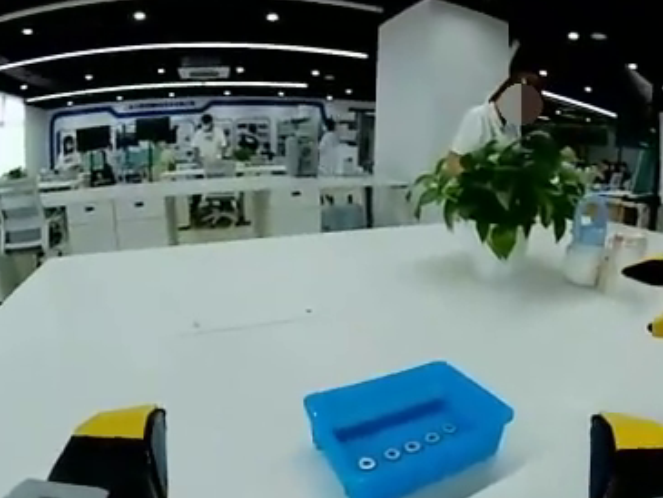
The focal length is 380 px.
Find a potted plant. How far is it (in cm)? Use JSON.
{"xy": [525, 184], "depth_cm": 75.0}
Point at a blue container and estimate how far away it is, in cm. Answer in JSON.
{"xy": [400, 431], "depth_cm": 35.6}
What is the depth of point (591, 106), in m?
4.733
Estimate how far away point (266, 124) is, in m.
5.442
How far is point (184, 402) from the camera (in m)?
0.371
